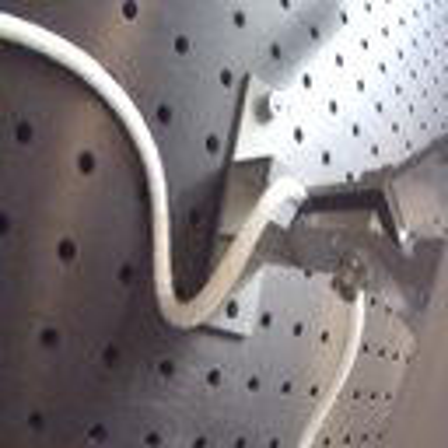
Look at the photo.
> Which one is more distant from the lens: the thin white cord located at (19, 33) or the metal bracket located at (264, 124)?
The metal bracket.
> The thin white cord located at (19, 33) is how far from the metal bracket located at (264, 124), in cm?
About 11.0 centimetres.
